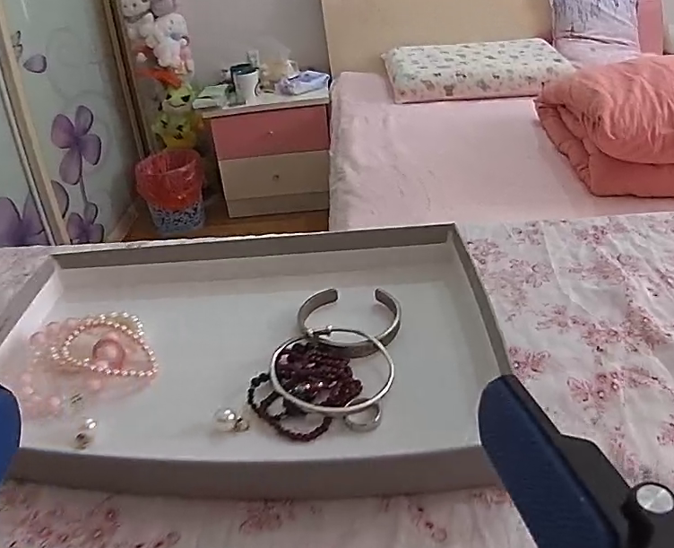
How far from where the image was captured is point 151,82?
2021 mm

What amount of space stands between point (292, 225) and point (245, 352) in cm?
172.4

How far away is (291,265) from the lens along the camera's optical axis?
0.417m

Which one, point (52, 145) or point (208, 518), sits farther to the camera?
point (52, 145)

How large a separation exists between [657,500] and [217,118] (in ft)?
6.695

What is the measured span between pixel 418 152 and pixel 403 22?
89.6cm

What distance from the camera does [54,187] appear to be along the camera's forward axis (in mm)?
1602

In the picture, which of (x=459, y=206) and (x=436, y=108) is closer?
(x=459, y=206)

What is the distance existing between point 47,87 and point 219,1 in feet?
2.777

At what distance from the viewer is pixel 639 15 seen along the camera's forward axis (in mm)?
1889

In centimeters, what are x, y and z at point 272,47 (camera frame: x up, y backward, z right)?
(92.8, -213.7, -24.7)

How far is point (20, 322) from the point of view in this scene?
36.2 centimetres

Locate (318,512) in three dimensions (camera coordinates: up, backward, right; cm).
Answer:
(-11.4, -24.8, -0.6)

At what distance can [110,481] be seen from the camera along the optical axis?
0.818ft

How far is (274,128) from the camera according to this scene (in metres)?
1.967

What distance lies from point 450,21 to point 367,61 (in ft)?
1.236

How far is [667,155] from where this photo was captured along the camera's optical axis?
40.11 inches

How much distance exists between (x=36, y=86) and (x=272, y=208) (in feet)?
3.286

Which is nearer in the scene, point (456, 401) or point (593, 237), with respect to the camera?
point (456, 401)

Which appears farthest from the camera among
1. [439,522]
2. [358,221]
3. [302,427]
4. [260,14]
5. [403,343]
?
[260,14]

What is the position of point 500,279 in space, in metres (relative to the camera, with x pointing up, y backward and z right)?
(-0.005, -0.400, 0.122)

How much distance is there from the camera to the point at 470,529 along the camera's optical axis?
9.16 inches

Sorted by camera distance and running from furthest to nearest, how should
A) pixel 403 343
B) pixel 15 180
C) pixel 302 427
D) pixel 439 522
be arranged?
pixel 15 180
pixel 403 343
pixel 302 427
pixel 439 522
